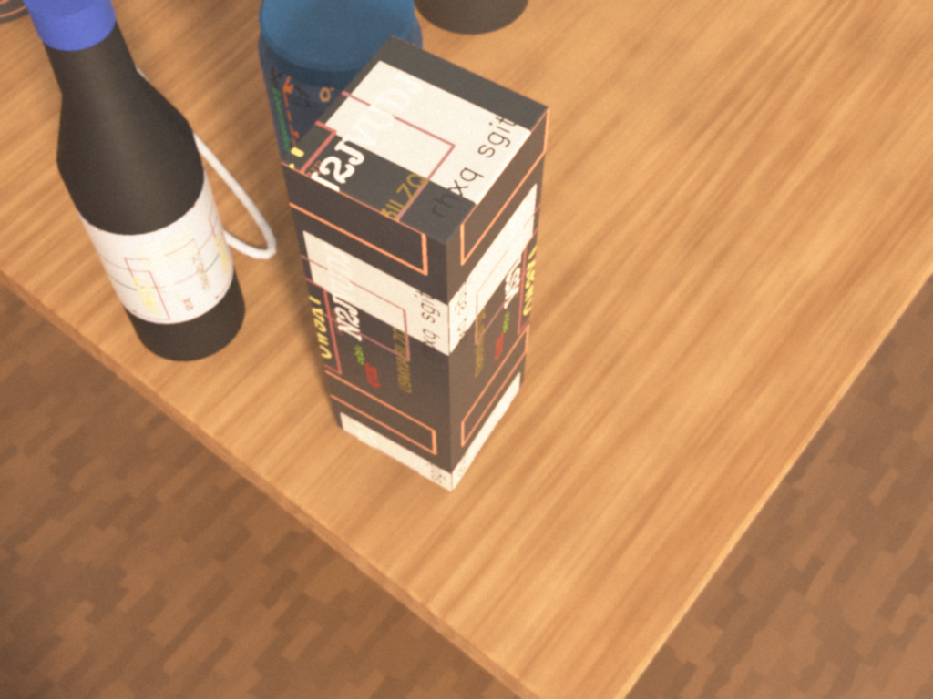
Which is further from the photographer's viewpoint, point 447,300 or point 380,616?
point 380,616

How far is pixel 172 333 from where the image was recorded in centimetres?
59.3

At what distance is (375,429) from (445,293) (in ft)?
0.538

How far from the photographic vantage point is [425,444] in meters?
0.552

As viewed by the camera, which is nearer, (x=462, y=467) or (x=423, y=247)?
(x=423, y=247)

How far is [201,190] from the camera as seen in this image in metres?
0.531

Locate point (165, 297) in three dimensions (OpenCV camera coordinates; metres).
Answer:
(-0.144, -0.025, 0.564)

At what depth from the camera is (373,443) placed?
59.0cm

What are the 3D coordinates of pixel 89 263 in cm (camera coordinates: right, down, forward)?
(-20.8, -4.8, 65.0)

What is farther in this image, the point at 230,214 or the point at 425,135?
the point at 230,214

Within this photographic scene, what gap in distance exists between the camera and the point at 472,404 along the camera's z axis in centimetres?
53.5

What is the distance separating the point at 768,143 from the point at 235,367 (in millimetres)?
335

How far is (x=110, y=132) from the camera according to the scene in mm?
477

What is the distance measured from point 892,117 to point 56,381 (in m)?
1.189

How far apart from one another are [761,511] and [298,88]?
3.575ft

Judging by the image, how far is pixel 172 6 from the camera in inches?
29.38

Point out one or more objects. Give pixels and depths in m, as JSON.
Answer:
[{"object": "bottle", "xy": [138, 187], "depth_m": 0.496}]

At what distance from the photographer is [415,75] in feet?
1.419
